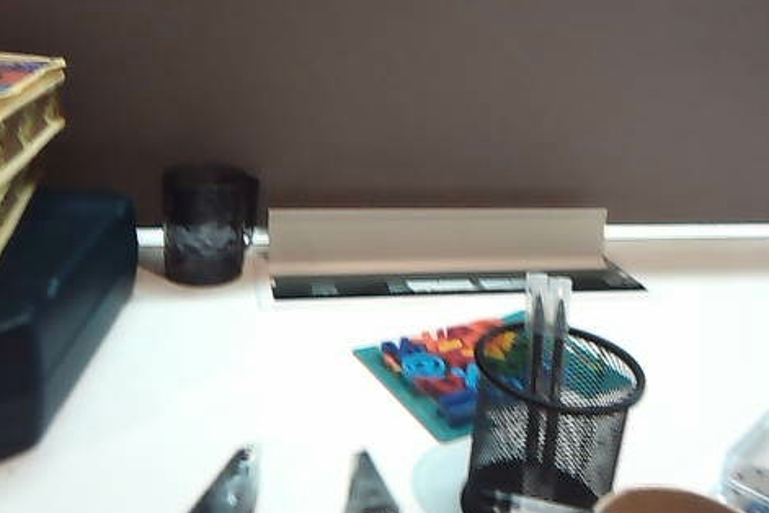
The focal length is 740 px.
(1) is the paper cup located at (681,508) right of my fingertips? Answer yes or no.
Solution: Yes
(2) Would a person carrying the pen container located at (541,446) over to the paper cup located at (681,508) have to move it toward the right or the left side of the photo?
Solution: right
